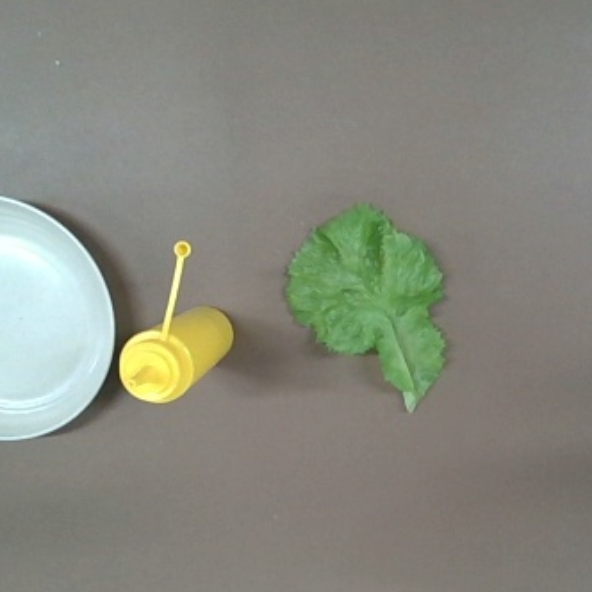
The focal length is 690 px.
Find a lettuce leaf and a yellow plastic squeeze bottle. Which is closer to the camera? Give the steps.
Lettuce leaf: pixel (364, 286), depth ≈ 55.6 cm
Yellow plastic squeeze bottle: pixel (166, 357), depth ≈ 42.8 cm
Depths: 42.8 < 55.6
Closer to the camera: yellow plastic squeeze bottle
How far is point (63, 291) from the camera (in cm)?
56.5
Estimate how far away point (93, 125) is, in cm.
54.1
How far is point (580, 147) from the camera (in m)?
0.55
